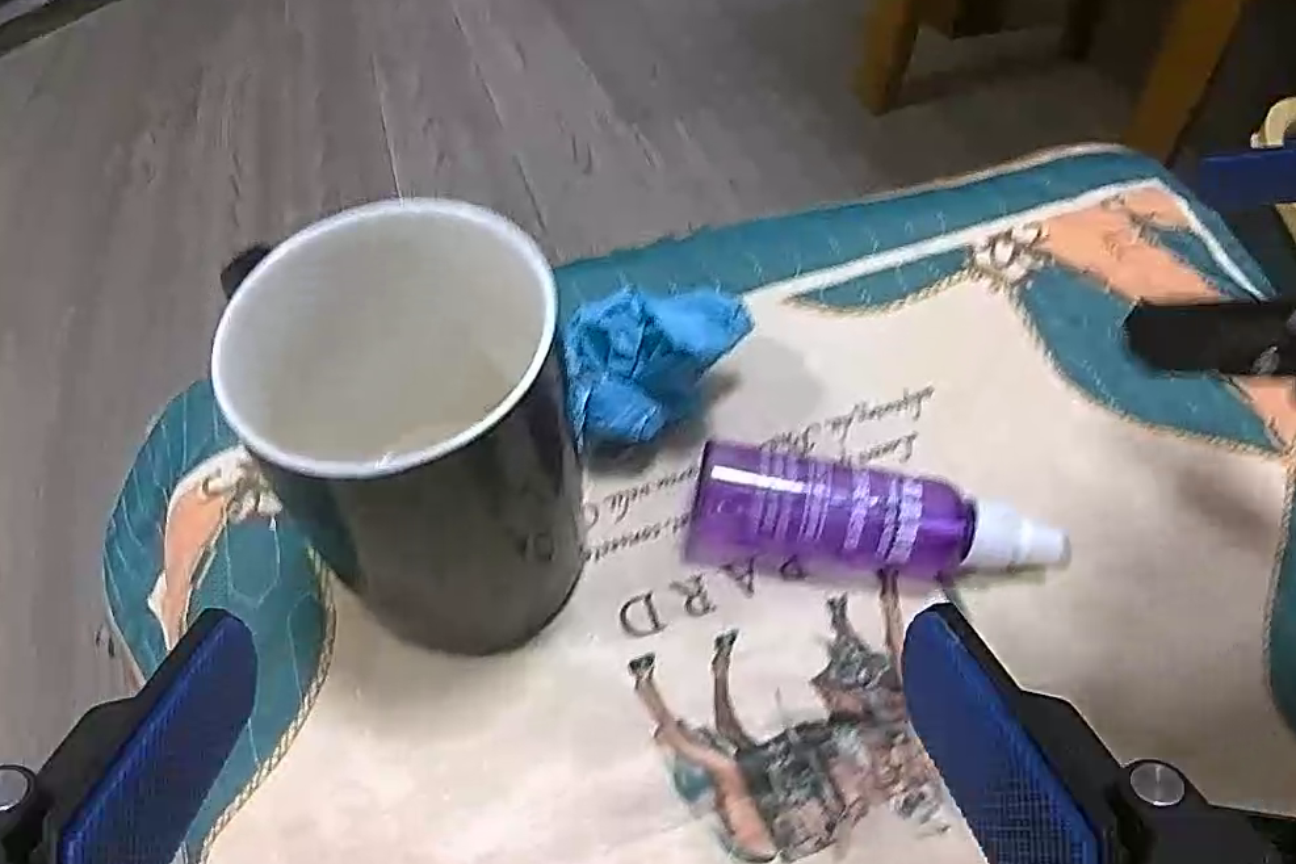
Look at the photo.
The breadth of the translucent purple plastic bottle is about 31 mm.
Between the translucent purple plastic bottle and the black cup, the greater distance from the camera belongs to the translucent purple plastic bottle.
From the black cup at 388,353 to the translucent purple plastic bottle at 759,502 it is 116 mm.
